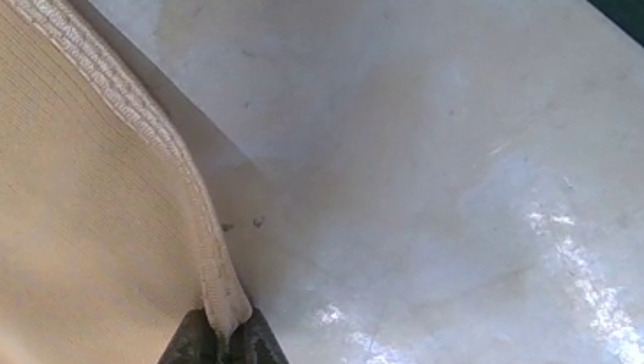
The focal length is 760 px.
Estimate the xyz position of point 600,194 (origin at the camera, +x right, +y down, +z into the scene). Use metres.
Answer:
(0.044, 0.002, 0.126)

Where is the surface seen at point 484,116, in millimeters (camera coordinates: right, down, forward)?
(24, -10, 119)

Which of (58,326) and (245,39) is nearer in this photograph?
(245,39)

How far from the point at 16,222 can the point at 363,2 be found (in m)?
0.073

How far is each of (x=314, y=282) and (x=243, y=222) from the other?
0.018m

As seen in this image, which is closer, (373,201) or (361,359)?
(373,201)

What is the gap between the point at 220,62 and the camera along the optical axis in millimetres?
115

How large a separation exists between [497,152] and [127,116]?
0.059 metres

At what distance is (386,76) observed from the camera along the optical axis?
11.5 centimetres

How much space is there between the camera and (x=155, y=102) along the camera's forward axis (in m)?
0.119

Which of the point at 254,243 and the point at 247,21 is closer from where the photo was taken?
the point at 247,21

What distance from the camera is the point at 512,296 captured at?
0.140 metres

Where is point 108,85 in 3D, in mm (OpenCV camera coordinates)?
(-33, -15, 117)

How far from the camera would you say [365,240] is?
0.440 feet

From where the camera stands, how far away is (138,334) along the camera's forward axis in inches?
5.83

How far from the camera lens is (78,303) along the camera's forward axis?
14.4 cm

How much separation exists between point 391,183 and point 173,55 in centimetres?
4.1

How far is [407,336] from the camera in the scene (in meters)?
0.148

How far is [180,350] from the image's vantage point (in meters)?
0.113

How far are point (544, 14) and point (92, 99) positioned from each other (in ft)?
0.223
